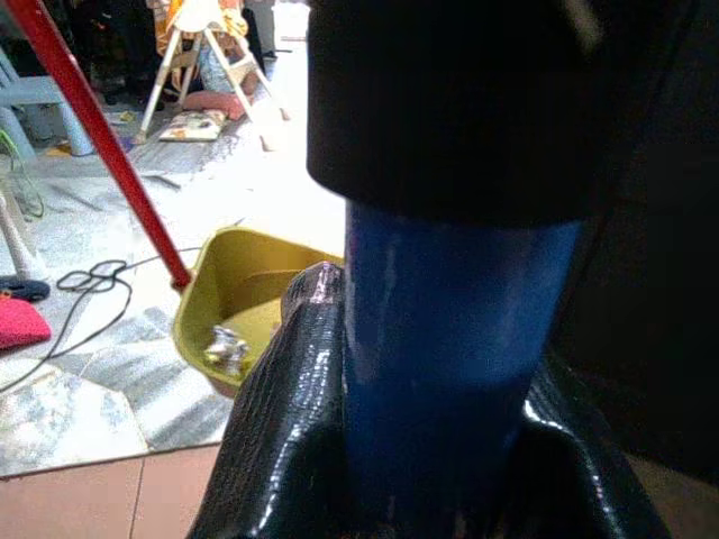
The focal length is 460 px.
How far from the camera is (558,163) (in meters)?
0.05

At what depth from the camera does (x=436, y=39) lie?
45 mm

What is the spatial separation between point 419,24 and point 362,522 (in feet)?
0.20

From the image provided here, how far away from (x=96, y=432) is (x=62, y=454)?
6.3cm

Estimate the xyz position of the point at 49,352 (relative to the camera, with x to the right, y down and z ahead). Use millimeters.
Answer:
(-732, 212, 1106)

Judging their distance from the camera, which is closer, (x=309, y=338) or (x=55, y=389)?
(x=309, y=338)

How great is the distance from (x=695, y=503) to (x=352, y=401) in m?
1.14

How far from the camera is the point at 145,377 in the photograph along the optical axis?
3.458 ft

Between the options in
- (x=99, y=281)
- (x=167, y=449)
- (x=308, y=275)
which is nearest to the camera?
(x=308, y=275)

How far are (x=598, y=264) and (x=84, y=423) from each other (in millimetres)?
1036

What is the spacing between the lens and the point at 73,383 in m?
1.03

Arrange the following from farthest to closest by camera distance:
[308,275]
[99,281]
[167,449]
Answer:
[99,281], [167,449], [308,275]

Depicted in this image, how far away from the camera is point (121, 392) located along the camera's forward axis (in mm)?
1017

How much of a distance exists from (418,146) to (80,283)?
58.85 inches

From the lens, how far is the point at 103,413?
973 millimetres

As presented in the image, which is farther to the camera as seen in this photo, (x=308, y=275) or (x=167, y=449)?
(x=167, y=449)

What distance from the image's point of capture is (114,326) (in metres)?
1.18

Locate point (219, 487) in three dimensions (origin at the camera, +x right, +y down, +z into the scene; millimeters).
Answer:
(-16, 26, 54)

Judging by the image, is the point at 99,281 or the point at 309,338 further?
the point at 99,281

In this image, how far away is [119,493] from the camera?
2.787 feet

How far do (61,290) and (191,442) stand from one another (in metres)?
0.68

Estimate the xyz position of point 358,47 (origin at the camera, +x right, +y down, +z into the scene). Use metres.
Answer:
(0.000, -0.023, 0.048)

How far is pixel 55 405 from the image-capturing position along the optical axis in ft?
3.23
